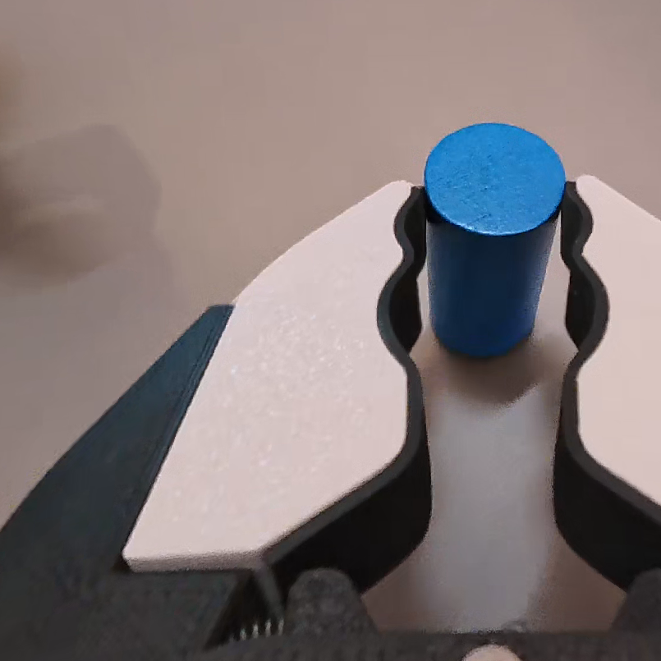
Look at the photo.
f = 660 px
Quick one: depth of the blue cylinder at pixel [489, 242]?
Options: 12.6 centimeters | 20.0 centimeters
12.6 centimeters
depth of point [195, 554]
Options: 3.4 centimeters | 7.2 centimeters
7.2 centimeters
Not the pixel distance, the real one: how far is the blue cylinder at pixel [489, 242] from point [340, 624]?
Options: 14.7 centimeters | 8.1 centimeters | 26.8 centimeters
8.1 centimeters
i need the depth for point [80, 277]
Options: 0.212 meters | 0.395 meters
0.212 meters
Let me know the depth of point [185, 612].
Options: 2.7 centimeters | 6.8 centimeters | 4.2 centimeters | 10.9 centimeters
6.8 centimeters
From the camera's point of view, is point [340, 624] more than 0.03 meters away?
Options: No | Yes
Yes
